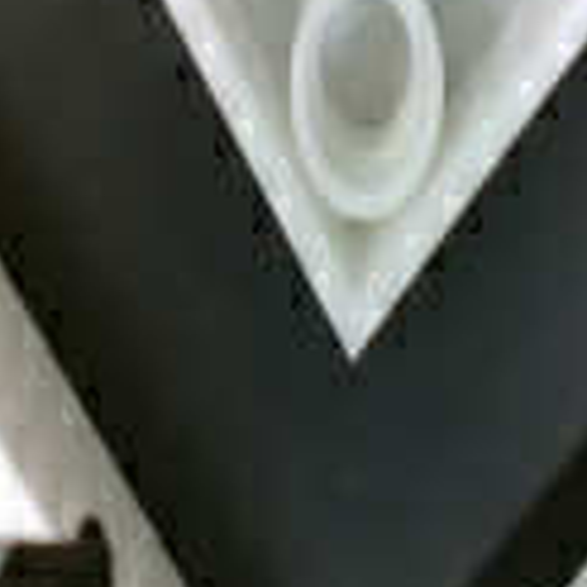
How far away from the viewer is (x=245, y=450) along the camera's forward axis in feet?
0.69

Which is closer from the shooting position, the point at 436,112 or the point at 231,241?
the point at 436,112

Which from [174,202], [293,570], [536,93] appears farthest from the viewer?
[293,570]

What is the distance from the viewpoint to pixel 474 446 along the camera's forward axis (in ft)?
0.68

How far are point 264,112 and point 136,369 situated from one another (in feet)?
0.20

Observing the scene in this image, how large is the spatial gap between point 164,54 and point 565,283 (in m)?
0.11

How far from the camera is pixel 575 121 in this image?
185 millimetres

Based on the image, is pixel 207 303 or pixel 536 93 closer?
pixel 536 93

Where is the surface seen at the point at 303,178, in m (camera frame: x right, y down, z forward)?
(0.002, -0.015, 0.174)

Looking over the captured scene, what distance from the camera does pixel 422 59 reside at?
160 mm

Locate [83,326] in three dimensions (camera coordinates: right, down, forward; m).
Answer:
(-0.054, 0.005, 0.206)

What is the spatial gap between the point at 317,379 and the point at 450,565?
0.163ft

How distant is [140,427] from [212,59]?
72mm

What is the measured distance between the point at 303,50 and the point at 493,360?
0.250 ft

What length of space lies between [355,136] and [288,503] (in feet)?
0.21

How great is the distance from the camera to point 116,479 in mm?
206

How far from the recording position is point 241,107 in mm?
166

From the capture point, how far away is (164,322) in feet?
0.67

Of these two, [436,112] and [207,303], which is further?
[207,303]

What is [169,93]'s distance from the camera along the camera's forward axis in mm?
191

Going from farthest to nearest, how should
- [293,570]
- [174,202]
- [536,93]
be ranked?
[293,570]
[174,202]
[536,93]

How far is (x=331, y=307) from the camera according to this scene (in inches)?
6.79

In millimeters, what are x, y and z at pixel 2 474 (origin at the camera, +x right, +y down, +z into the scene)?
(-65, 23, 182)
